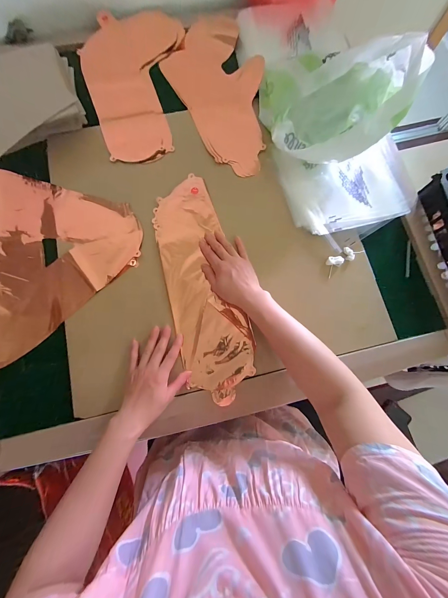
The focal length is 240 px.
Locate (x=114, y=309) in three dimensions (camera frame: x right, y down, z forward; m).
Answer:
(-0.202, 0.019, 0.434)

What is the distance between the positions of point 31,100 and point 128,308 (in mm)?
452

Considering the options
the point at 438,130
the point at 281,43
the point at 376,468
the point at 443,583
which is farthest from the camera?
the point at 438,130

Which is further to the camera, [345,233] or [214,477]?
[345,233]

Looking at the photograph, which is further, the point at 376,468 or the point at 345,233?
the point at 345,233

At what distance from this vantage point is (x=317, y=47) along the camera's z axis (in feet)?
1.951

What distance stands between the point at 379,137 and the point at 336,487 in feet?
1.880

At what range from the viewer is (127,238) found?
1.518ft

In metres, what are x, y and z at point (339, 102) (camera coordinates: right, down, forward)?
(0.253, -0.431, 0.516)

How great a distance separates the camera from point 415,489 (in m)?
0.210

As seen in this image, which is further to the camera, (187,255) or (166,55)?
(166,55)

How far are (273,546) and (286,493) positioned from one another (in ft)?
0.178

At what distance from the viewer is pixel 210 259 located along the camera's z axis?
0.440m

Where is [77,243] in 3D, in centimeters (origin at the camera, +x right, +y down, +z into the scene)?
(-28.9, -11.0, 46.5)

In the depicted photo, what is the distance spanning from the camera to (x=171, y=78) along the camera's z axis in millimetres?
556

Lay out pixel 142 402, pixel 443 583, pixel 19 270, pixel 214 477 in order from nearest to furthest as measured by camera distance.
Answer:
1. pixel 443 583
2. pixel 214 477
3. pixel 142 402
4. pixel 19 270

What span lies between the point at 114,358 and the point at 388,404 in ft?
2.620

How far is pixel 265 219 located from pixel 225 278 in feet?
0.529

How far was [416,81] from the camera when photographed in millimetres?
399

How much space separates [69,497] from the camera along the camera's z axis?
0.321m

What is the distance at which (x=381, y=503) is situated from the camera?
217mm

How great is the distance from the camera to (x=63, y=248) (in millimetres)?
462

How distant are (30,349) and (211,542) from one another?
0.426 metres
